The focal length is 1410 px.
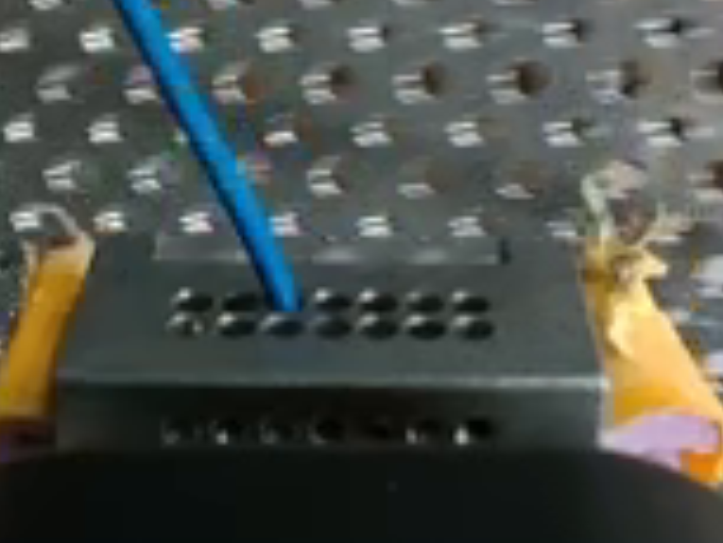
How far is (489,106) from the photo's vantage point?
29.4 centimetres

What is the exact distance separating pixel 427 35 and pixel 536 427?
0.194 m

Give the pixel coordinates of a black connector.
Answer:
[323,328]

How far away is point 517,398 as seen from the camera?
109 mm

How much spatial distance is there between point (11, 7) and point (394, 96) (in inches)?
3.47

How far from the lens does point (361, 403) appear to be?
0.360 feet

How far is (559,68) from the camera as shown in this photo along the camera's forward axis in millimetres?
290

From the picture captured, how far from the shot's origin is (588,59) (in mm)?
289

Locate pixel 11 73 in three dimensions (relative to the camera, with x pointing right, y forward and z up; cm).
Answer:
(-7.8, 31.4, 4.4)

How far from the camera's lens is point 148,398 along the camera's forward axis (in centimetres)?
11.0

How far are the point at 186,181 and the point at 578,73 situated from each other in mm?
88

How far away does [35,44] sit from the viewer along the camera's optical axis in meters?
0.312

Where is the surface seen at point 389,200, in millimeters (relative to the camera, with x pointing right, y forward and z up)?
(6, 303, 15)

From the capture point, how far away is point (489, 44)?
0.292 metres

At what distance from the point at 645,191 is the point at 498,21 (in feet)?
0.152
